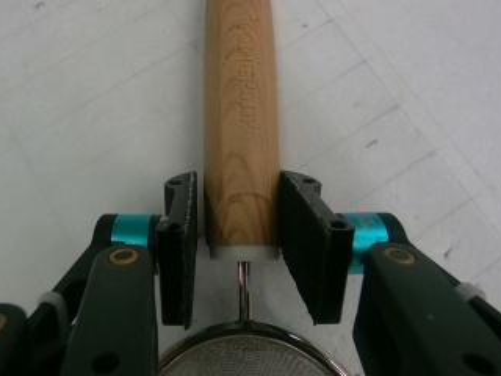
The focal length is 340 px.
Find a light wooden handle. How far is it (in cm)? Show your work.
Position in the image: (241, 169)
Opposite edges: (205, 130), (276, 130)
Size in the image = 276 − 205 = 71 px
Real size ≈ 1.9 cm
Depth = focal length × real size ÷ size in the image = 340 × 1.9 ÷ 71 = 9.1 cm
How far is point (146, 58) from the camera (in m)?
0.12
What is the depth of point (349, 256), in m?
0.07
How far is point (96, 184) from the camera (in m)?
0.11
